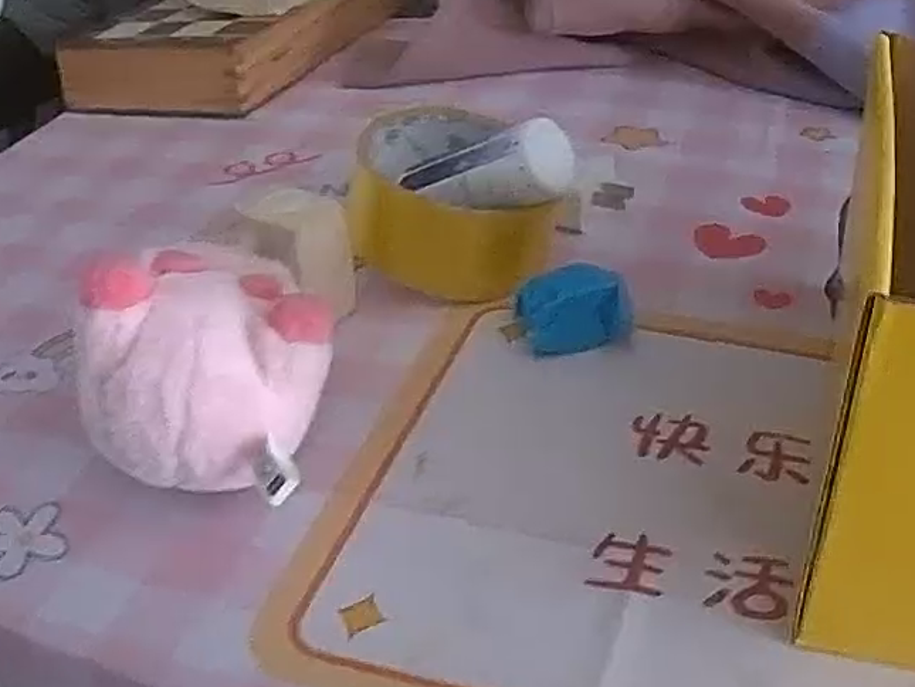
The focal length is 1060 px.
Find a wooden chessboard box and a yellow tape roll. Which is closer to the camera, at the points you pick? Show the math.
Wooden chessboard box: pixel (166, 57), depth ~ 58.8 cm
Yellow tape roll: pixel (466, 256), depth ~ 41.9 cm
Compare the depths: 41.9 < 58.8
Closer to the camera: yellow tape roll
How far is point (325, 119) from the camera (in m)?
0.59
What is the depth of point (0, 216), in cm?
51.9
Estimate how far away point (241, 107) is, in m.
0.60
